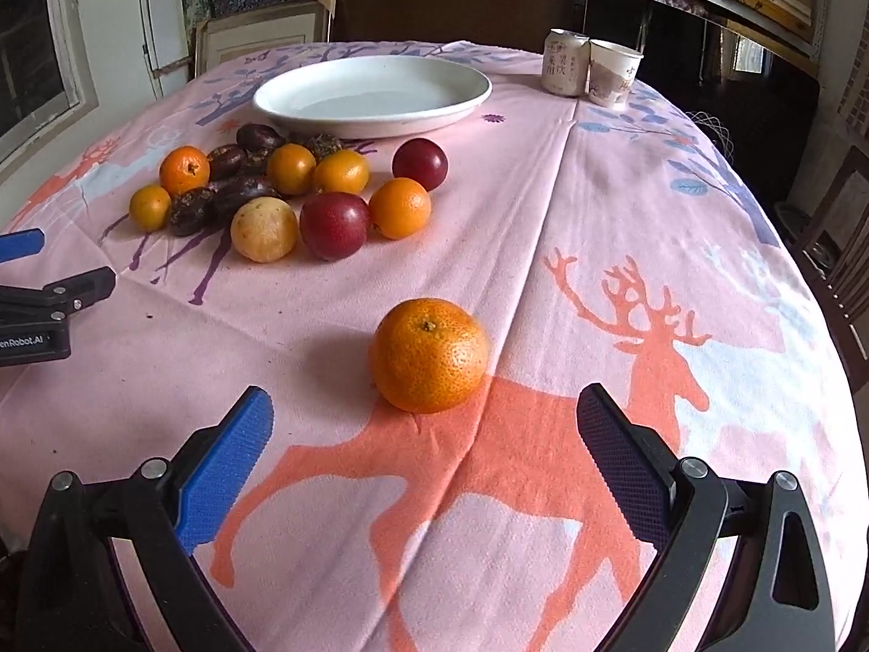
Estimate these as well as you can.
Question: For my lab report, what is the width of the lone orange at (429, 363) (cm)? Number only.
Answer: 4.4

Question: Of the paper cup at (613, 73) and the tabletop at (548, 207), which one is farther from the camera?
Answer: paper cup

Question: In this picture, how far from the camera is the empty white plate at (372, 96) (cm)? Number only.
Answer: 40.7

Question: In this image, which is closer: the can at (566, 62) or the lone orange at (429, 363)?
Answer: lone orange

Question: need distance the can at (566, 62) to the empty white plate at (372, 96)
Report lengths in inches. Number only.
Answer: 10.1

